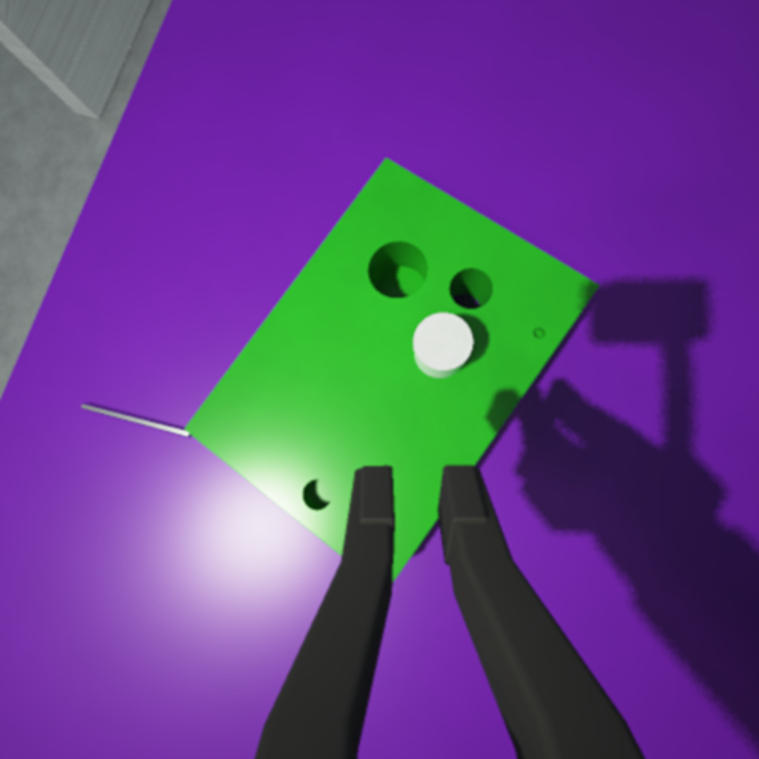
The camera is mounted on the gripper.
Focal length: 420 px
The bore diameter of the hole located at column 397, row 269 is 35 millimetres.
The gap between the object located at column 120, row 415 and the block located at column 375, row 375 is 19 millimetres.
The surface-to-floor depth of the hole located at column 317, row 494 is 13 millimetres.
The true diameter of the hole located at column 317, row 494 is 17 millimetres.
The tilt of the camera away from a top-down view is 9 degrees.
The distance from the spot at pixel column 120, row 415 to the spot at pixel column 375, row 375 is 186 millimetres.
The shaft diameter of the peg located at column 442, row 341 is 28 millimetres.
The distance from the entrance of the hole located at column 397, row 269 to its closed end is 37 millimetres.
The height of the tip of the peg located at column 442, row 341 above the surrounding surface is 28 millimetres.
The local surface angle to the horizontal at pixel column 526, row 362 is 0 degrees.
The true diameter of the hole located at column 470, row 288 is 24 millimetres.
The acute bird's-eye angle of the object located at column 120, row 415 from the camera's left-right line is 14 degrees.
